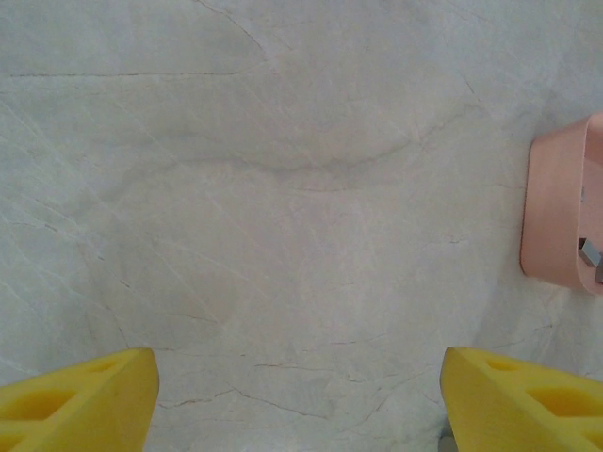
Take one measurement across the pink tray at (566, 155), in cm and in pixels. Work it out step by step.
Actual size ≈ 11.4 cm
Edges: (561, 129), (561, 284)
Size in the image = 284 − 129 = 155 px
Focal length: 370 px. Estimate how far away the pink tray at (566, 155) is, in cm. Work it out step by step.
Depth = focal length × actual size ÷ size in the image = 370 × 11.4 ÷ 155 = 27.2 cm
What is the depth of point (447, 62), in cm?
26.2
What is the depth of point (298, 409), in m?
0.203
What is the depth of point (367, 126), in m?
0.230
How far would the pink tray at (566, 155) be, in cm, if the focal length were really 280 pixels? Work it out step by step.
Depth = focal length × actual size ÷ size in the image = 280 × 11.4 ÷ 155 = 20.6 cm
